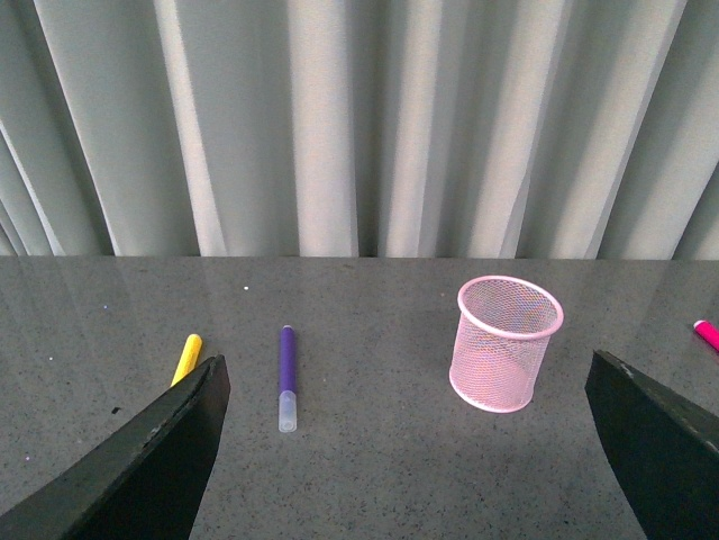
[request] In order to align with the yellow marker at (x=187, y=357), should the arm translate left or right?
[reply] left
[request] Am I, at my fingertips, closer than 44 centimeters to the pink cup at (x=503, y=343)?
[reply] Yep.
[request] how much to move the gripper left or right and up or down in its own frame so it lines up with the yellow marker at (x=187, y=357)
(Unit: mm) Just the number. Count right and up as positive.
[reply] (-182, -226)
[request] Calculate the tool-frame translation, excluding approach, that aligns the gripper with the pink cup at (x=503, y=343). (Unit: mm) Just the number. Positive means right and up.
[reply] (109, -160)
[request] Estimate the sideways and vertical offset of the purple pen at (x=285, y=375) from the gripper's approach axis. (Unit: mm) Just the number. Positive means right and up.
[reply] (-80, -231)
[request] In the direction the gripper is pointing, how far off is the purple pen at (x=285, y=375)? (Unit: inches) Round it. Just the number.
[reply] 10
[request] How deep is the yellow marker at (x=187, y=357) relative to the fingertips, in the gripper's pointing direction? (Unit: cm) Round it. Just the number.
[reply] 27
